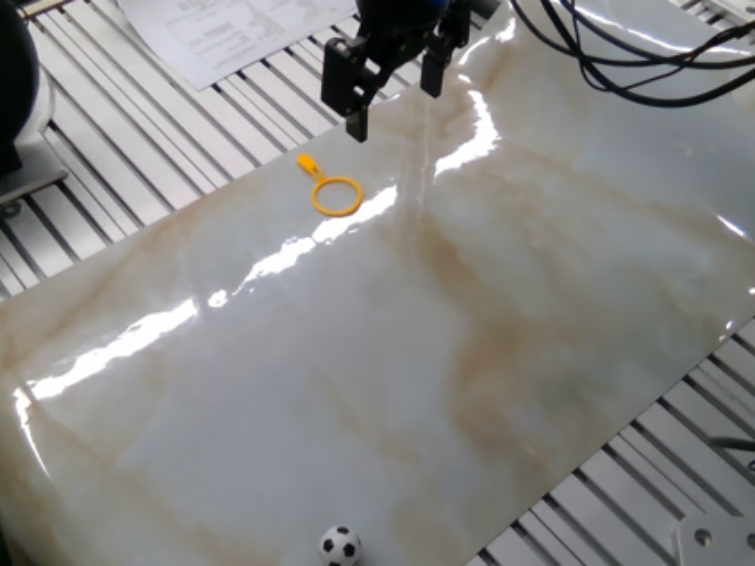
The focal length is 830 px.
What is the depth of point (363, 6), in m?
0.638
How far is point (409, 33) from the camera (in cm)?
67.1
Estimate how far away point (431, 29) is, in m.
0.674
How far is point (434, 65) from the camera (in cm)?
73.7
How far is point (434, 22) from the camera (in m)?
0.685
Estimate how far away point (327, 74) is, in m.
0.663
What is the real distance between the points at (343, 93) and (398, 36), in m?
0.064
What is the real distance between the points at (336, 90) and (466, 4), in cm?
13.5
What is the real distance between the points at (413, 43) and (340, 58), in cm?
7.6
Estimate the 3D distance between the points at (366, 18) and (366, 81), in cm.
5.3
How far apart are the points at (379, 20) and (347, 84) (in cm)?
5.5
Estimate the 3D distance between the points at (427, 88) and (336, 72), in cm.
13.6
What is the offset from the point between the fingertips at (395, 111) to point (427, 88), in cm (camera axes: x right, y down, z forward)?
3.0, -2.5, 1.6
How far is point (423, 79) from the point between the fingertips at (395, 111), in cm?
4.4
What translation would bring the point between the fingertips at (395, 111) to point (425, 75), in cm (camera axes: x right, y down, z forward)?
2.8, -3.4, 0.9
